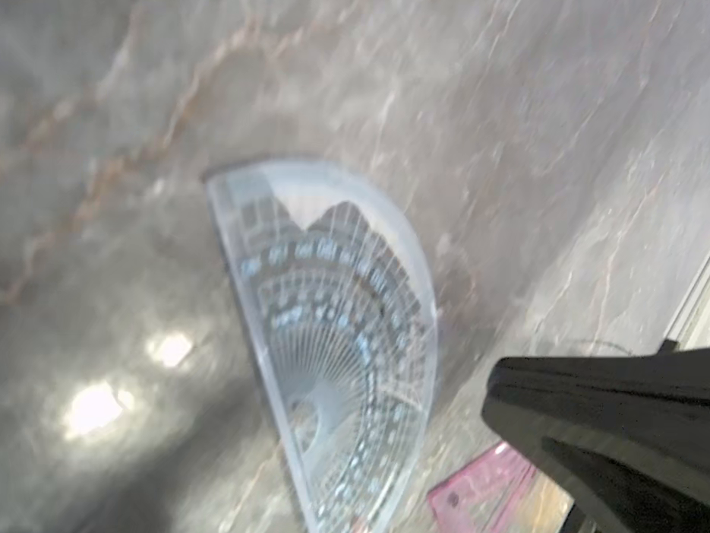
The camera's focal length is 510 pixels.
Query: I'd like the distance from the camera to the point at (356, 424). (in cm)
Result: 12.7 cm, roughly.
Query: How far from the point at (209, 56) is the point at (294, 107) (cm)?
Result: ~1.8 cm
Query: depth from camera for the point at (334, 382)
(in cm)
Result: Estimated at 11.8 cm.
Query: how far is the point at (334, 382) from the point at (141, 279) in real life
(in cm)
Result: About 5.3 cm, straight-line.
